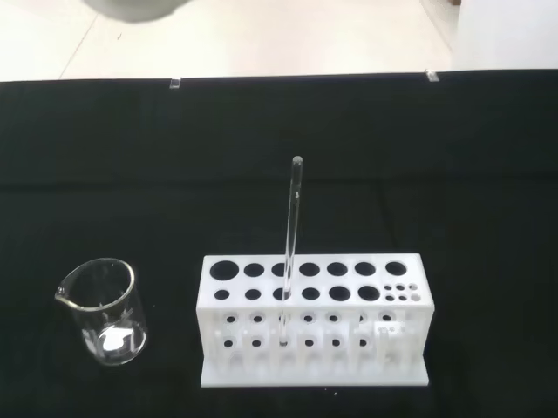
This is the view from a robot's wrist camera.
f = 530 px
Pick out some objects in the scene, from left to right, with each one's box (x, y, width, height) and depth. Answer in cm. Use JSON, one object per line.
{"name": "glass beaker", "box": [55, 259, 92, 107], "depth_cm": 56.3}
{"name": "white test tube rack", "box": [197, 253, 237, 134], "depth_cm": 52.2}
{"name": "glass stirring rod", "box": [279, 156, 24, 191], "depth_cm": 41.8}

